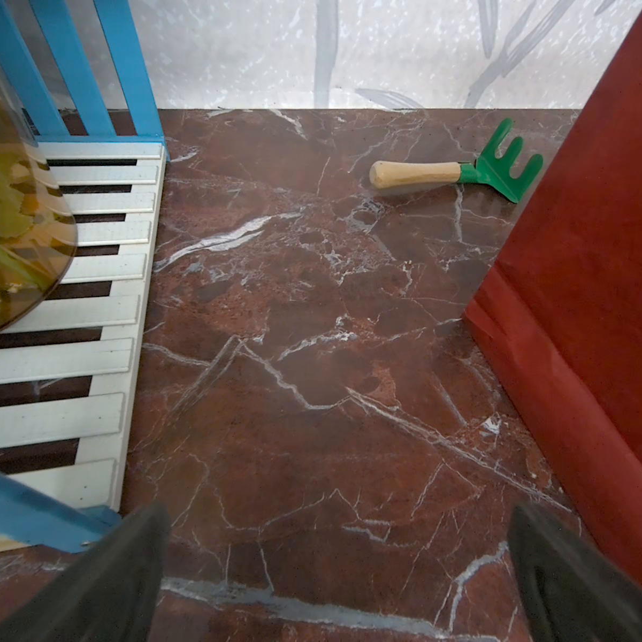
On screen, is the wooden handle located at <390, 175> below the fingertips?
no
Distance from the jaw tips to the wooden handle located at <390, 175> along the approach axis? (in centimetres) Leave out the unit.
27.4
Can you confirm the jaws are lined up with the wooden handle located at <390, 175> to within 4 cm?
no
